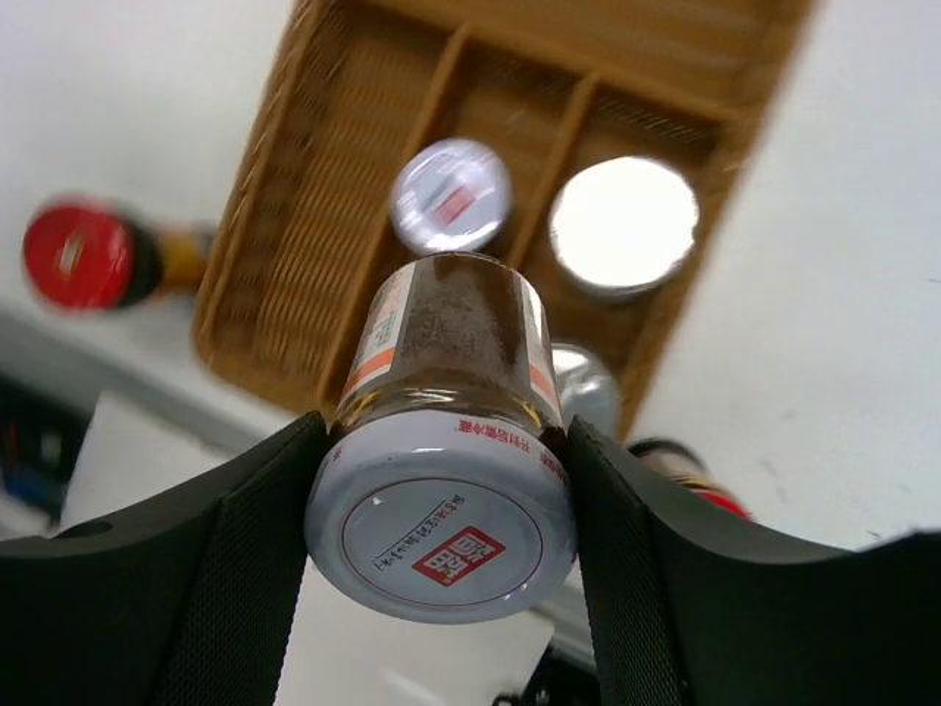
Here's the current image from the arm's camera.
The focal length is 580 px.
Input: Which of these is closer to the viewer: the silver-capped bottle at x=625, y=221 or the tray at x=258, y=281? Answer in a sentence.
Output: Comparing the silver-capped bottle at x=625, y=221 and the tray at x=258, y=281, the smaller distance from the camera belongs to the silver-capped bottle.
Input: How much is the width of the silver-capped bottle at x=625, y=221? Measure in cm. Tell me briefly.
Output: For the silver-capped bottle at x=625, y=221, the width is 6 centimeters.
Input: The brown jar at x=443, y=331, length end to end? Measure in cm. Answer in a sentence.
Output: Physically, the brown jar at x=443, y=331 is about 10 centimeters in length.
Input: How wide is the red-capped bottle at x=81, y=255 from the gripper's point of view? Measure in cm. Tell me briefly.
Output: The red-capped bottle at x=81, y=255 measures 6 centimeters across.
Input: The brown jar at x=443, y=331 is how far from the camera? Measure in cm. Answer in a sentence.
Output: By my estimate, the brown jar at x=443, y=331 is 14 centimeters from the camera.
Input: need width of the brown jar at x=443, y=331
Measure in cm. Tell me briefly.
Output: The brown jar at x=443, y=331 measures 5 centimeters across.
